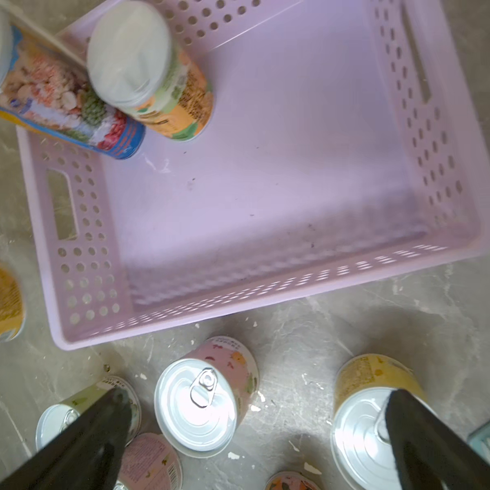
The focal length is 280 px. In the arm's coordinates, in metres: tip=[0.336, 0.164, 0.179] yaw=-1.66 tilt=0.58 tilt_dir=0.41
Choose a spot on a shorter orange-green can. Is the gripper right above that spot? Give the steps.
Shorter orange-green can: pixel (175, 101)
Where the gripper would land: (307, 310)
Error right in the image ≈ -0.106 m
Error up in the image ≈ 0.171 m
Image right, in the arm's axes = (cos(yaw), sin(yaw)) = (cos(-1.66), sin(-1.66)) = (-0.089, -0.996)
Image up, in the arm's axes = (-sin(yaw), cos(yaw)) = (0.996, -0.089)
Move = error right × image right + error up × image up = -0.106 × (-0.089, -0.996) + 0.171 × (0.996, -0.089) = (0.180, 0.090) m
Target = tip + move = (0.336, 0.164) + (0.180, 0.090) = (0.516, 0.254) m
Length of the move = √(0.180² + 0.090²) = 0.201 m
Lined up (within 0.02 m)? 0.201 ≥ 0.02, so no
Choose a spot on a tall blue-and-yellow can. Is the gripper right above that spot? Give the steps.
Tall blue-and-yellow can: pixel (56, 101)
Where the gripper would land: (307, 310)
Error right in the image ≈ -0.193 m
Error up in the image ≈ 0.164 m
Image right, in the arm's axes = (cos(yaw), sin(yaw)) = (cos(-1.66), sin(-1.66)) = (-0.089, -0.996)
Image up, in the arm's axes = (-sin(yaw), cos(yaw)) = (0.996, -0.089)
Move = error right × image right + error up × image up = -0.193 × (-0.089, -0.996) + 0.164 × (0.996, -0.089) = (0.181, 0.178) m
Target = tip + move = (0.336, 0.164) + (0.181, 0.178) = (0.517, 0.342) m
Length of the move = √(0.181² + 0.178²) = 0.254 m
Lined up (within 0.02 m)? 0.254 ≥ 0.02, so no
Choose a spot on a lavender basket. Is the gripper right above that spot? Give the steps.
Lavender basket: pixel (90, 237)
Where the gripper would land: (307, 310)
Error right in the image ≈ -0.232 m
Error up in the image ≈ 0.065 m
Image right, in the arm's axes = (cos(yaw), sin(yaw)) = (cos(-1.66), sin(-1.66)) = (-0.089, -0.996)
Image up, in the arm's axes = (-sin(yaw), cos(yaw)) = (0.996, -0.089)
Move = error right × image right + error up × image up = -0.232 × (-0.089, -0.996) + 0.065 × (0.996, -0.089) = (0.085, 0.225) m
Target = tip + move = (0.336, 0.164) + (0.085, 0.225) = (0.421, 0.389) m
Length of the move = √(0.085² + 0.225²) = 0.241 m
Lined up (within 0.02 m)? 0.241 ≥ 0.02, so no
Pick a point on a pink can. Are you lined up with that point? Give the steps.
Pink can: pixel (192, 419)
Where the gripper would land: (307, 310)
Error right in the image ≈ -0.087 m
Error up in the image ≈ -0.080 m
Image right, in the arm's axes = (cos(yaw), sin(yaw)) = (cos(-1.66), sin(-1.66)) = (-0.089, -0.996)
Image up, in the arm's axes = (-sin(yaw), cos(yaw)) = (0.996, -0.089)
Move = error right × image right + error up × image up = -0.087 × (-0.089, -0.996) + (-0.080) × (0.996, -0.089) = (-0.072, 0.094) m
Target = tip + move = (0.336, 0.164) + (-0.072, 0.094) = (0.264, 0.258) m
Length of the move = √((-0.072)² + 0.094²) = 0.118 m
Lined up (within 0.02 m)? 0.118 ≥ 0.02, so no
